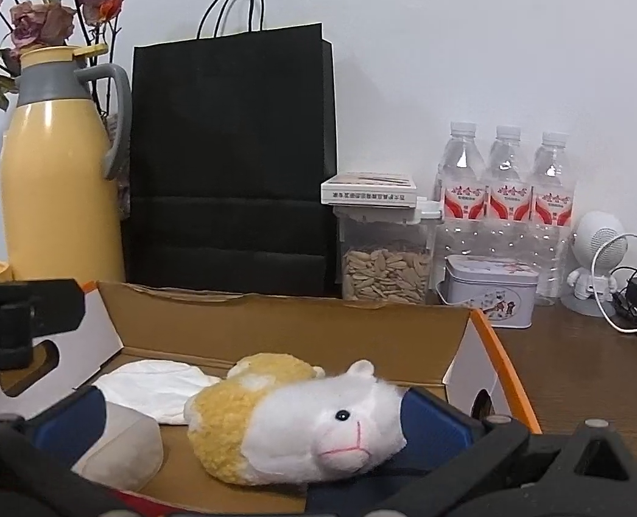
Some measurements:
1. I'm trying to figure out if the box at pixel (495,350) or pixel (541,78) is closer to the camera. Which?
box at pixel (495,350)
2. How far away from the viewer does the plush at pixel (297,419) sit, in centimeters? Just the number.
20.2
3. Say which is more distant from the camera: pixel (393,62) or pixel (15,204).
pixel (393,62)
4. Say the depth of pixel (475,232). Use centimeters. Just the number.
54.9
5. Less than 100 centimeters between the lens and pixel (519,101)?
Yes
